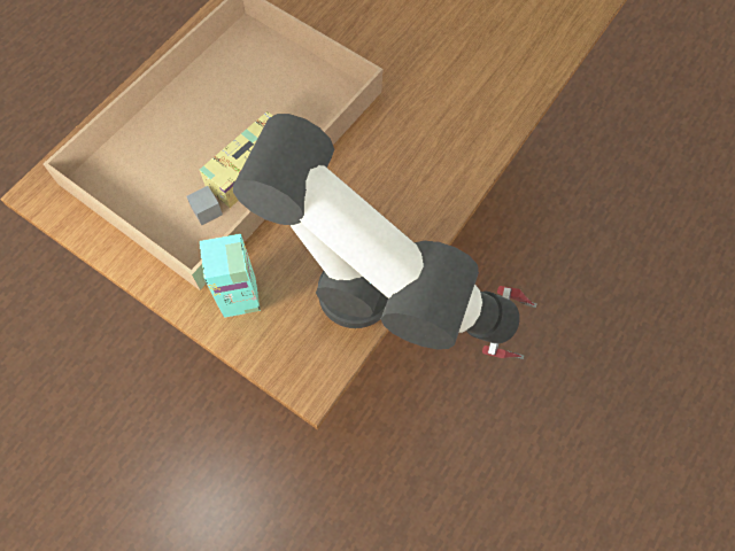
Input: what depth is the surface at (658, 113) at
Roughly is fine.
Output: 248 centimetres.
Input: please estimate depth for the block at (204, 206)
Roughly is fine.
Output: 131 centimetres.
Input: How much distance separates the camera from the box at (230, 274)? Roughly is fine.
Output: 111 centimetres.
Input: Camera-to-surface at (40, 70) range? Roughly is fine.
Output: 251 centimetres.
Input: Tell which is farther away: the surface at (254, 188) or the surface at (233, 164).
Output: The surface at (233, 164).
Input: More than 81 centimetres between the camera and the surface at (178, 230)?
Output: Yes.
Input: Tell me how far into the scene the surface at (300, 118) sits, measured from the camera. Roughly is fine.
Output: 94 centimetres.
